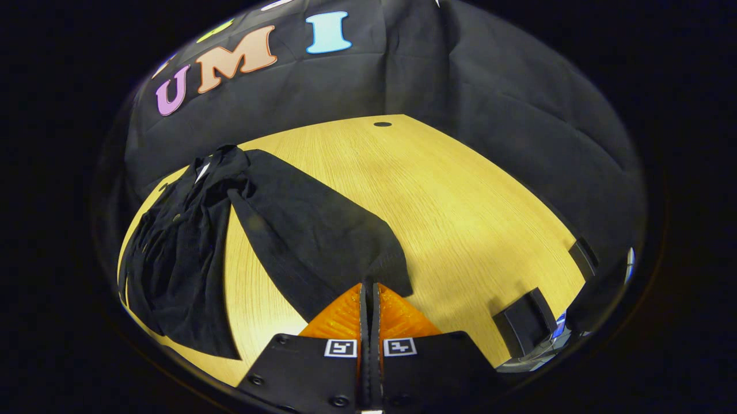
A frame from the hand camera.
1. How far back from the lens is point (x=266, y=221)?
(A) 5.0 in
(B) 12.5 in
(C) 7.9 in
C
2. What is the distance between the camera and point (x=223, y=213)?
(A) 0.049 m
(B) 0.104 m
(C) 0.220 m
C
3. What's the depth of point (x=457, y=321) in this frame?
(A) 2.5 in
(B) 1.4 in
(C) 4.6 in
C
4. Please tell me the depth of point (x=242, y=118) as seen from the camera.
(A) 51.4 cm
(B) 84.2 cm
A
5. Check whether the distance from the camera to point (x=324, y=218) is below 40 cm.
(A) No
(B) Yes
B
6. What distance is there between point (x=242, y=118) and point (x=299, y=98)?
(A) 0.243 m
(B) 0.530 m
A
